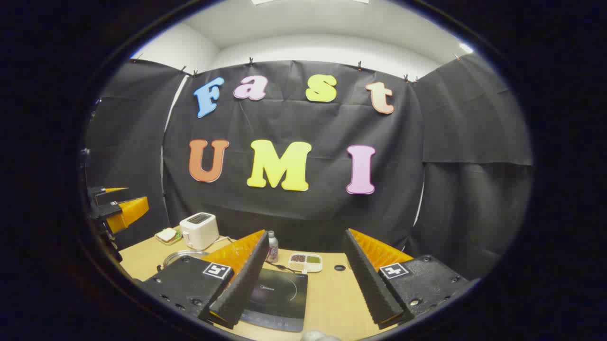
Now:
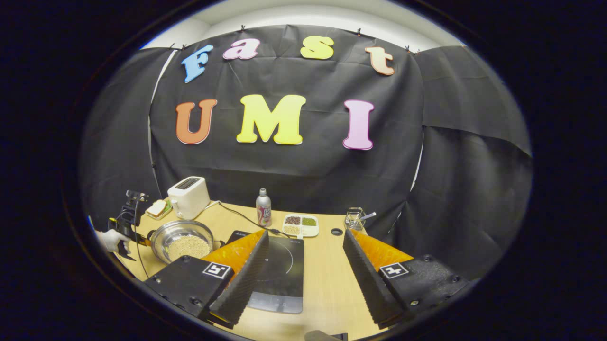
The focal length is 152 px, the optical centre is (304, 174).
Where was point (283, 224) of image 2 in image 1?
[289, 261]
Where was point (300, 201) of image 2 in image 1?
[306, 241]
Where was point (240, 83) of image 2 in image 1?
[250, 126]
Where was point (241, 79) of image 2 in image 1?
[251, 121]
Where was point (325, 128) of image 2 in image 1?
[329, 175]
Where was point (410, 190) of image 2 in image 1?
[413, 226]
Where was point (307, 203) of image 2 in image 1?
[312, 244]
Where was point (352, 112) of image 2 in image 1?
[355, 157]
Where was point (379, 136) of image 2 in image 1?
[381, 178]
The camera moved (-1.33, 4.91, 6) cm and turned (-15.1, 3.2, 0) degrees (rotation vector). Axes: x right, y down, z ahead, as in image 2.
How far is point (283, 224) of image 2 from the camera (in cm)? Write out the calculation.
Match in image 1: (289, 261)
Lens distortion: too large to triangulate
Depth by eye ≈ 63.4 cm
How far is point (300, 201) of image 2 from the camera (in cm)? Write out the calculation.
Match in image 1: (306, 241)
Lens distortion: too large to triangulate
Depth by eye ≈ 83.1 cm
